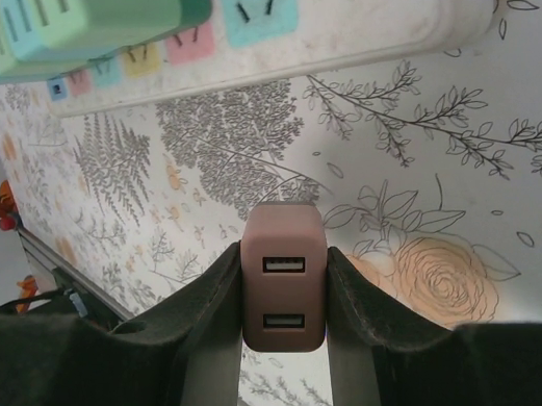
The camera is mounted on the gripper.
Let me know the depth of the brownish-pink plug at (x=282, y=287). Roughly 122 millimetres.
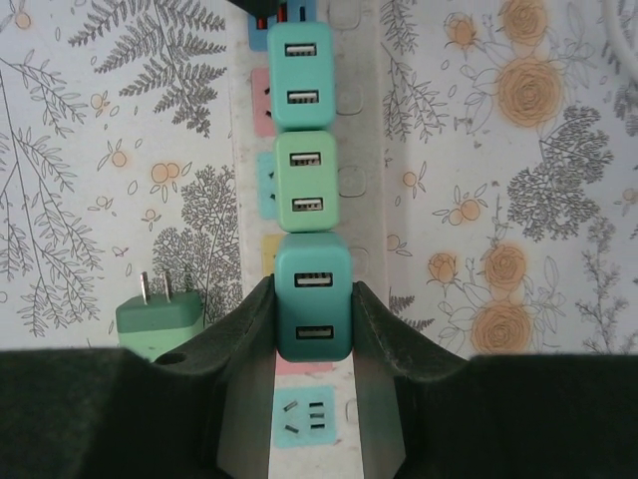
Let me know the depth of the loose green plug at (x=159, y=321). Roughly 208 millimetres.
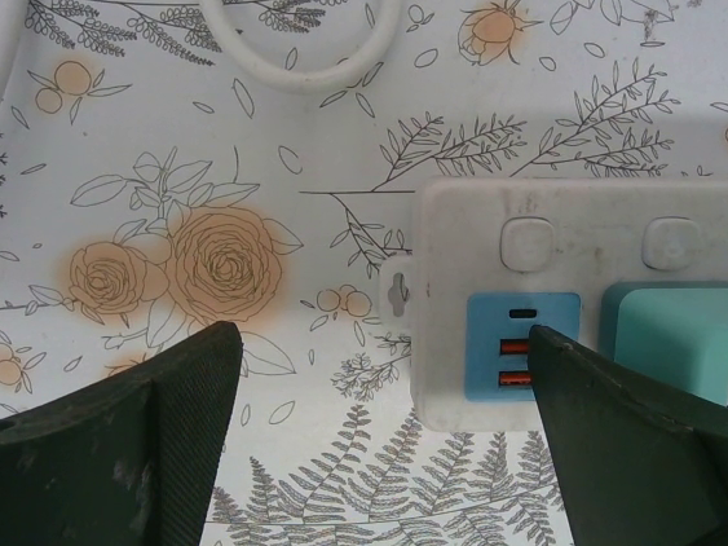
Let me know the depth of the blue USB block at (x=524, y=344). Roughly 148 millimetres.
